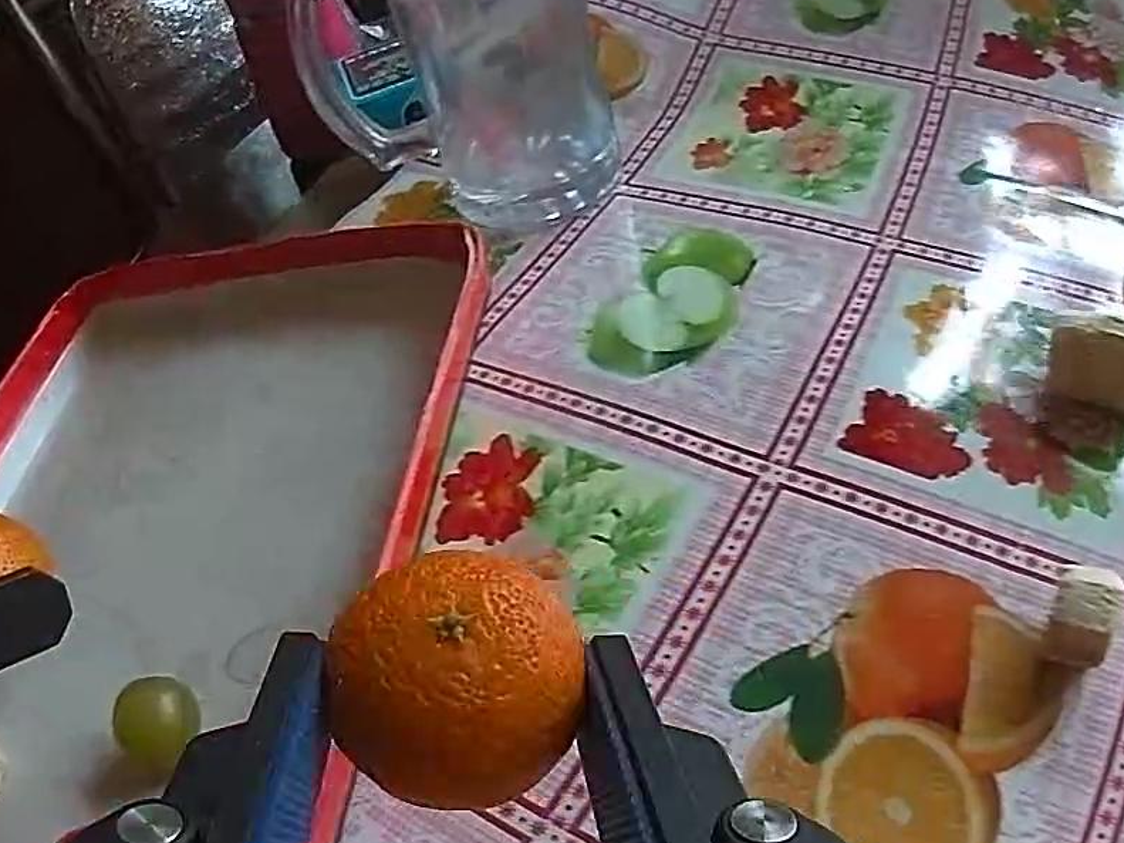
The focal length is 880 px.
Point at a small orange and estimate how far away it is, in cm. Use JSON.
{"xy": [461, 657], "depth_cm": 10.6}
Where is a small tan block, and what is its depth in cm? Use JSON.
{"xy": [1100, 356], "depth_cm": 20.9}
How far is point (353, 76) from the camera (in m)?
0.450
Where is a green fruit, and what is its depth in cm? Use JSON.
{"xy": [152, 721], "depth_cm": 21.6}
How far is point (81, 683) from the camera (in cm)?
25.8
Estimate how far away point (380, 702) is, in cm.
10.6
